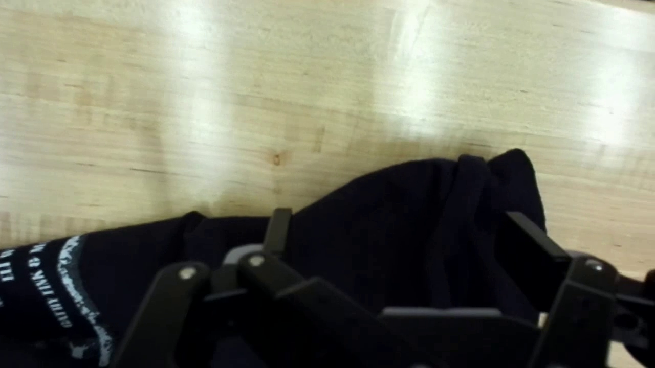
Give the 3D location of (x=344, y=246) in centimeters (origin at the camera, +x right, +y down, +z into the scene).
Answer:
(0.9, 3.3, 19.8)

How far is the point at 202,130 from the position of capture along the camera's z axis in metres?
0.198

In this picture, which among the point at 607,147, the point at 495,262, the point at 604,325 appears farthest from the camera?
the point at 607,147

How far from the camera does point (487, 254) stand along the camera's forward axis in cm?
18.9

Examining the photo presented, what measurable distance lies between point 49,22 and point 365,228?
18.3 cm

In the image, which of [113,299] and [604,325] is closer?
[604,325]

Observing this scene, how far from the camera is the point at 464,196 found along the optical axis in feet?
0.623

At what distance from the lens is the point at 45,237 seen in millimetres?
208

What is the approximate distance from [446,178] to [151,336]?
15.3 cm

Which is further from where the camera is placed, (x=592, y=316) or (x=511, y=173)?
(x=511, y=173)

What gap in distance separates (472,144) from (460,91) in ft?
0.102

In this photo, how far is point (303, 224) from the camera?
7.78 inches

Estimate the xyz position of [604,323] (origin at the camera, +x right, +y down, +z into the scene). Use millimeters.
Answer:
(62, 31, 84)

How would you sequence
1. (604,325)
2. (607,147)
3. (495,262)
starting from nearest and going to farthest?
1. (604,325)
2. (495,262)
3. (607,147)

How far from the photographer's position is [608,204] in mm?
230

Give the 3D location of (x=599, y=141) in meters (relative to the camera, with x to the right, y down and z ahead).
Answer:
(0.157, -0.025, 0.217)

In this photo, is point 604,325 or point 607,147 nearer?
point 604,325

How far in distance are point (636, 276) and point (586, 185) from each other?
80 millimetres

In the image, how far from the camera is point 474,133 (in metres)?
0.210

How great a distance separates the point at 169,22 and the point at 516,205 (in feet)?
0.639

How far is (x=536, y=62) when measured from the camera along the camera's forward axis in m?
0.202

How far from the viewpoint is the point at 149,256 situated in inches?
7.72
